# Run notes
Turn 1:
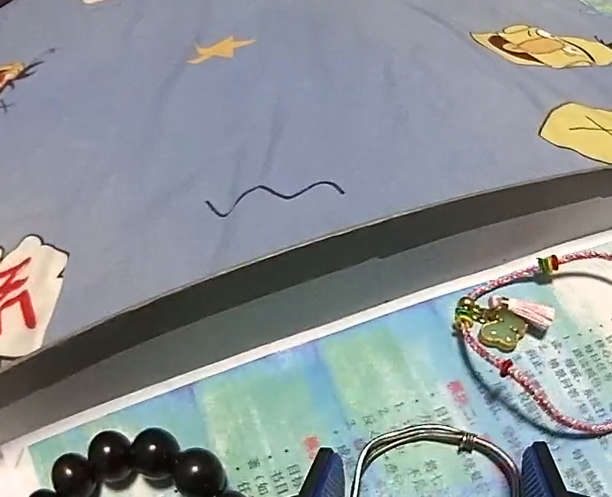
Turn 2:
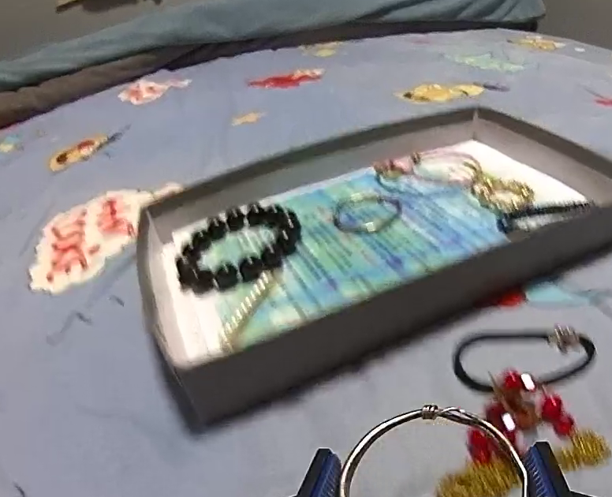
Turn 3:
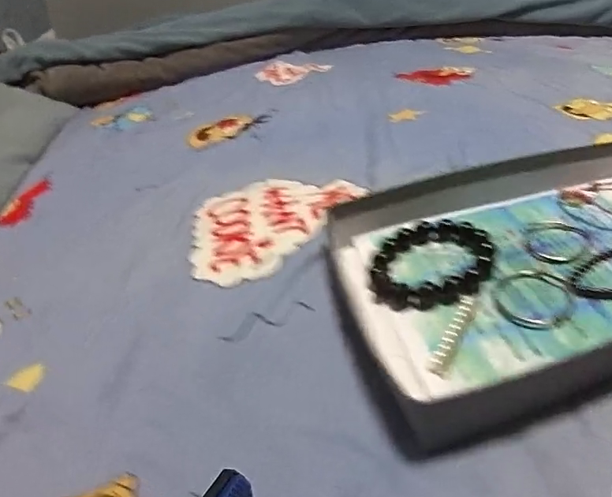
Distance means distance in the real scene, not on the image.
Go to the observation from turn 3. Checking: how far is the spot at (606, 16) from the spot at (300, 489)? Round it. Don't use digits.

One hundred twenty-nine centimetres.

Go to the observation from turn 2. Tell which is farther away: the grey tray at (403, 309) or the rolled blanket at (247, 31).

The rolled blanket.

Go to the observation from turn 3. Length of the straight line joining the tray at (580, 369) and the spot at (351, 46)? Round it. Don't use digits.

One hundred five centimetres.

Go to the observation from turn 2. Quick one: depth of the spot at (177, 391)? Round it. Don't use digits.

Twenty-two centimetres.

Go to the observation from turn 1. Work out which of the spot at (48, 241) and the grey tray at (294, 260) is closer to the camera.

The grey tray at (294, 260).

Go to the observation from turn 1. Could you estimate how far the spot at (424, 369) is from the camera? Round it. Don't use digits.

Fourteen centimetres.

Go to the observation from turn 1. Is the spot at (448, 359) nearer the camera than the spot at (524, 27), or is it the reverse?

The spot at (448, 359).

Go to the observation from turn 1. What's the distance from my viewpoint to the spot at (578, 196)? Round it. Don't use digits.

Fifteen centimetres.

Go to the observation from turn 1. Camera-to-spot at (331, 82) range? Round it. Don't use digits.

Twenty-eight centimetres.

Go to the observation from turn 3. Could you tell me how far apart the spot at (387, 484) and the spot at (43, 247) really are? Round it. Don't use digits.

Forty-three centimetres.

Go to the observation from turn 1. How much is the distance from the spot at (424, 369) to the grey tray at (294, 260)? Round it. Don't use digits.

Five centimetres.

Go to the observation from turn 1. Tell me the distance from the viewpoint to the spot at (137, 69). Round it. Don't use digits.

Thirty-three centimetres.

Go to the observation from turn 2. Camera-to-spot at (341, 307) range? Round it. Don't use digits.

Twenty centimetres.

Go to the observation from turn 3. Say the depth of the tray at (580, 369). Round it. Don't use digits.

Eighteen centimetres.

